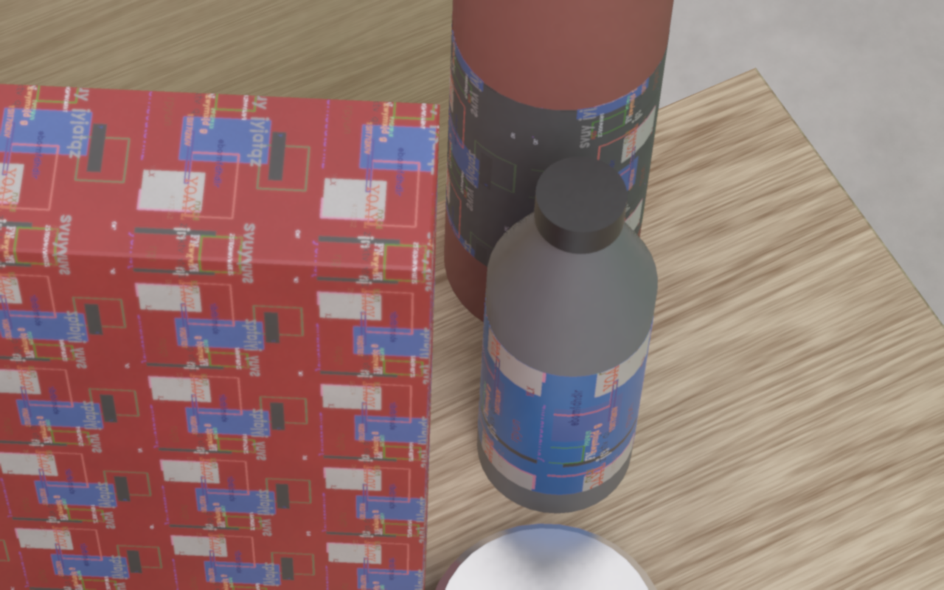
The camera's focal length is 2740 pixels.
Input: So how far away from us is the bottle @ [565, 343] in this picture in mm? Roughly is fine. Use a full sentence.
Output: The camera sees the bottle @ [565, 343] at a depth of 921 mm.
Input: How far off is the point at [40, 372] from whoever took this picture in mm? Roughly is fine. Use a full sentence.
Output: The image puts the point at [40, 372] at a depth of 800 mm.
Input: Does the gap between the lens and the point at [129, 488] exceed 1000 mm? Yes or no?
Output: no
